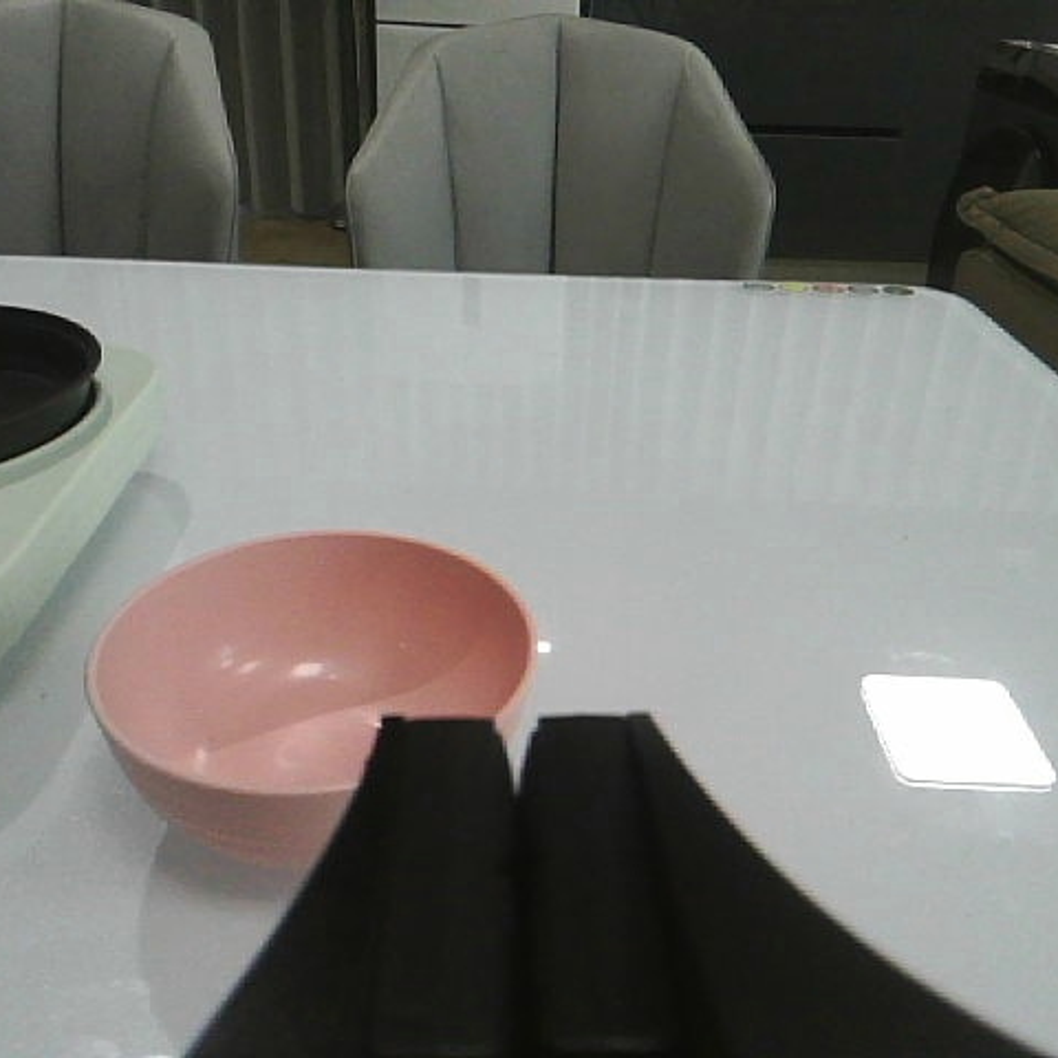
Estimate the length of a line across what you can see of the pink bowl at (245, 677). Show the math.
Actual size ~ 13.0 cm
Edges: (133, 781), (477, 565)
Apparent size = sqrt((477 - 133)**2 + (781 - 565)**2) = 406 px
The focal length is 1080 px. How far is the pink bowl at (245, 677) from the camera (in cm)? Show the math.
Depth = focal length * actual size / apparent size = 1080 * 13.0 / 406 = 34.6 cm
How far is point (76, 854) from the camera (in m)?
0.334
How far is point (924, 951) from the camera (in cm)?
31.0
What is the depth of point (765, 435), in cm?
62.3
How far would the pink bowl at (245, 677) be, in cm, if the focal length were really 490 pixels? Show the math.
Depth = focal length * actual size / apparent size = 490 * 13.0 / 406 = 15.7 cm
